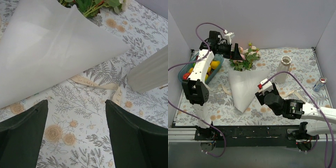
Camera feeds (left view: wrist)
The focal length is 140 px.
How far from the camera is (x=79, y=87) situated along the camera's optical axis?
38.4 centimetres

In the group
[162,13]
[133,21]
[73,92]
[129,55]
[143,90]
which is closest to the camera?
[73,92]

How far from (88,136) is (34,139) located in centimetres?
26.4

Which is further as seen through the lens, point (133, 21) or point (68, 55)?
point (133, 21)

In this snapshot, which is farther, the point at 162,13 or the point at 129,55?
the point at 162,13

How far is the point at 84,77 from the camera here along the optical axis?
0.397 metres

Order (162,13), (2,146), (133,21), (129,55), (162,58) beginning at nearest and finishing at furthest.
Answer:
(2,146), (162,58), (129,55), (133,21), (162,13)

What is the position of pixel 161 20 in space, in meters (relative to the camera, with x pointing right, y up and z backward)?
(0.315, 0.258, -0.572)

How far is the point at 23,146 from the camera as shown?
8.3 centimetres

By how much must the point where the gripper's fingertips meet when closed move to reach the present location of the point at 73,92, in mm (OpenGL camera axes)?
(-21, -2, -226)

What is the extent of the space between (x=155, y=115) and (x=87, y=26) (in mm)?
327

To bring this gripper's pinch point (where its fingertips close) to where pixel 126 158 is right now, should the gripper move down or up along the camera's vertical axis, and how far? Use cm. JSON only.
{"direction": "down", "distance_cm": 2.7}

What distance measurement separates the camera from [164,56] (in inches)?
11.84

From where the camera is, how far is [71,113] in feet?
1.163

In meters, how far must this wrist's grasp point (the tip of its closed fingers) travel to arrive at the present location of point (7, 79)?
0.200

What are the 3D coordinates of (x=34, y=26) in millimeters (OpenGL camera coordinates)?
(-116, 136, -319)

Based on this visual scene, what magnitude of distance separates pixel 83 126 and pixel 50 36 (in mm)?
239

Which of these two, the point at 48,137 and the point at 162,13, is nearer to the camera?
the point at 48,137

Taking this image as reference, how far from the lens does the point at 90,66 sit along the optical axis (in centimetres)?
38.8

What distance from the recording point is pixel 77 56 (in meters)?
0.346

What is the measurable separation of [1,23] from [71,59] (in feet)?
0.785

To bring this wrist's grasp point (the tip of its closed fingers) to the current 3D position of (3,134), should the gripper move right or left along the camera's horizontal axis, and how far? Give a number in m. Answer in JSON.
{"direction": "left", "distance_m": 0.028}

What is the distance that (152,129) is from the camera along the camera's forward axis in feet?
0.241

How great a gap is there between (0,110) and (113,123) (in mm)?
296

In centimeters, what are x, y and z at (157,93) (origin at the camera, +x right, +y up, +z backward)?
(23.7, -2.9, -44.9)

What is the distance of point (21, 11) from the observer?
315mm
